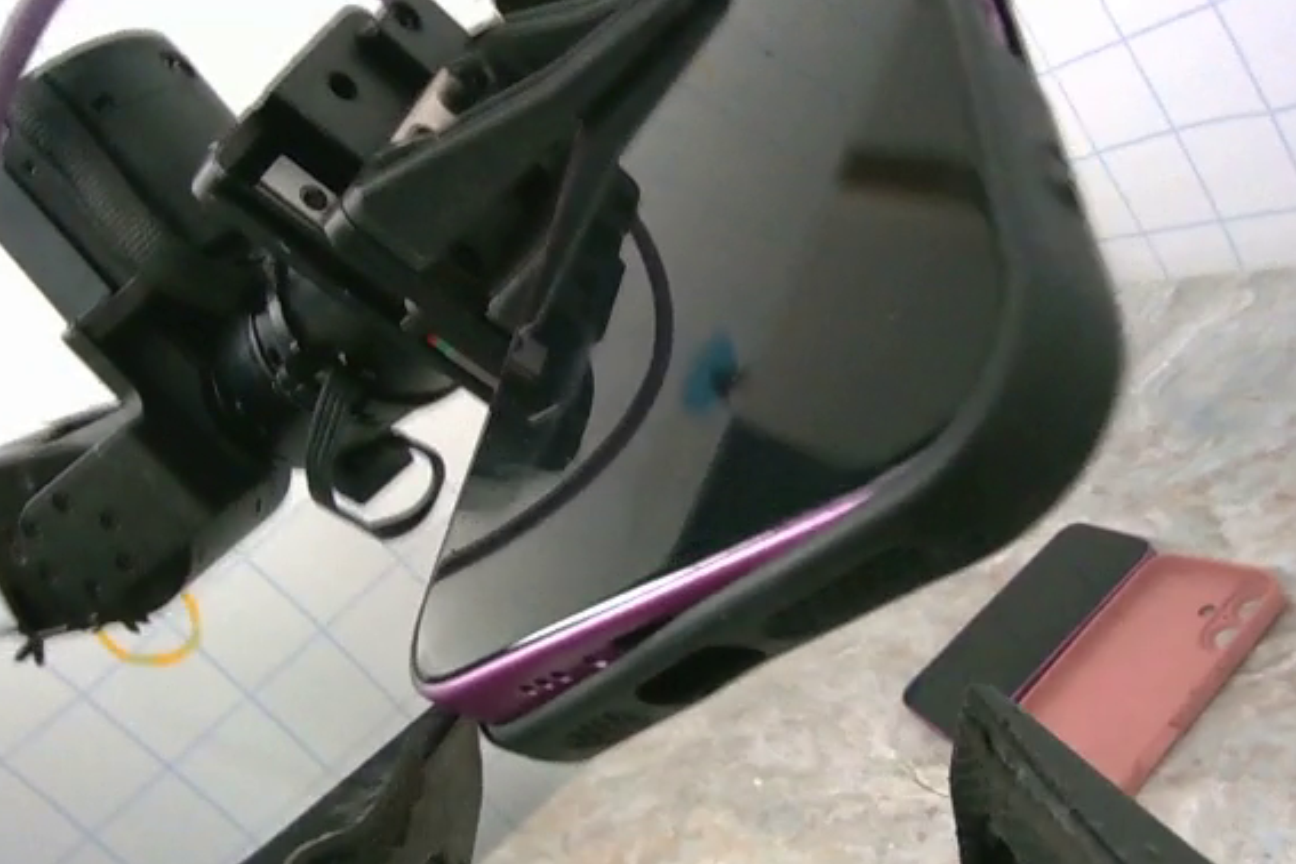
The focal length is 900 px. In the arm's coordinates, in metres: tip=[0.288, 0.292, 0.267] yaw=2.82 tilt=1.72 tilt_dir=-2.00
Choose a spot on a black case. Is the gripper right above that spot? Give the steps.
Black case: at (1036, 389)
Spot straight below the gripper: (720, 739)
Offset right in the image ≈ 0.042 m
Offset up in the image ≈ -0.032 m, after correcting for the viewing angle (in raw pixels, the point is above the landing spot)
Image right, in the arm's axes = (cos(yaw), sin(yaw)) = (cos(2.82), sin(2.82)) = (-0.949, 0.316)
Image up, in the arm's axes = (-sin(yaw), cos(yaw)) = (-0.316, -0.949)
Move = offset right × image right + offset up × image up = 0.042 × (-0.949, 0.316) + (-0.032) × (-0.316, -0.949) = (-0.030, 0.044) m
New position = tip + move = (0.288, 0.292) + (-0.030, 0.044) = (0.258, 0.336) m
Length of the move = √((-0.030)² + 0.044²) = 0.053 m
Lined up (within 0.02 m)? 0.053 ≥ 0.02, so no
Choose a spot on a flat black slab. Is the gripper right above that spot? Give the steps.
Flat black slab: at (1018, 629)
Spot straight below the gripper: (720, 739)
Offset right in the image ≈ 0.016 m
Offset up in the image ≈ 0.346 m
Image right, in the arm's axes = (cos(yaw), sin(yaw)) = (cos(2.82), sin(2.82)) = (-0.949, 0.316)
Image up, in the arm's axes = (-sin(yaw), cos(yaw)) = (-0.316, -0.949)
Move = offset right × image right + offset up × image up = 0.016 × (-0.949, 0.316) + 0.346 × (-0.316, -0.949) = (-0.125, -0.323) m
New position = tip + move = (0.288, 0.292) + (-0.125, -0.323) = (0.163, -0.031) m
Length of the move = √((-0.125)² + (-0.323)²) = 0.346 m
Lined up (within 0.02 m)? 0.346 ≥ 0.02, so no
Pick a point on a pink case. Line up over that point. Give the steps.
Pink case: at (1173, 652)
Spot straight below the gripper: (720, 739)
Offset right in the image ≈ 0.068 m
Offset up in the image ≈ 0.277 m
Image right, in the arm's axes = (cos(yaw), sin(yaw)) = (cos(2.82), sin(2.82)) = (-0.949, 0.316)
Image up, in the arm's axes = (-sin(yaw), cos(yaw)) = (-0.316, -0.949)
Move = offset right × image right + offset up × image up = 0.068 × (-0.949, 0.316) + 0.277 × (-0.316, -0.949) = (-0.152, -0.241) m
New position = tip + move = (0.288, 0.292) + (-0.152, -0.241) = (0.136, 0.051) m
Length of the move = √((-0.152)² + (-0.241)²) = 0.285 m
Already lined up (within 0.02 m)? 0.285 ≥ 0.02, so no
